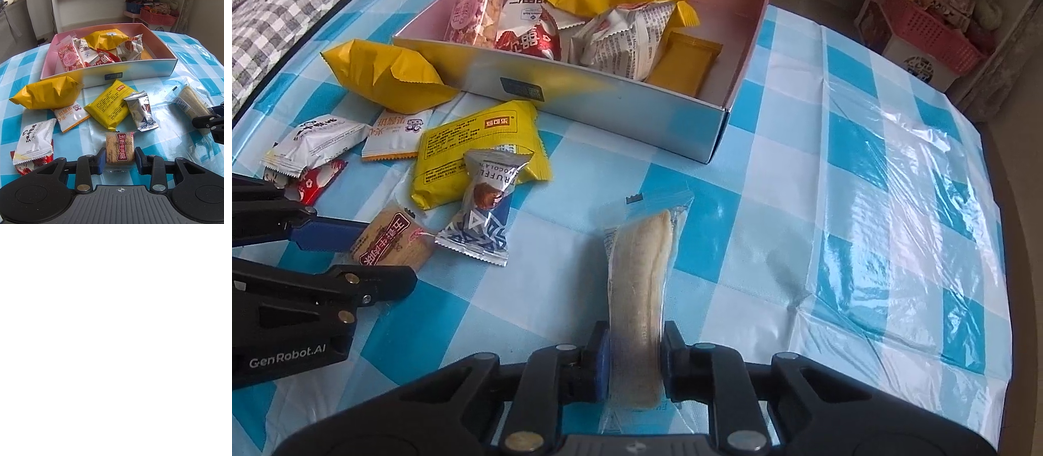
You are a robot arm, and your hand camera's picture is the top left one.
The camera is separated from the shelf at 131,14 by 36.7 inches.
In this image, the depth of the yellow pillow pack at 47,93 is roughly 6.5 inches.
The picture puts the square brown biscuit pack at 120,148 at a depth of 5.5 inches.
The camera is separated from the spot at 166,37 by 14.5 inches.
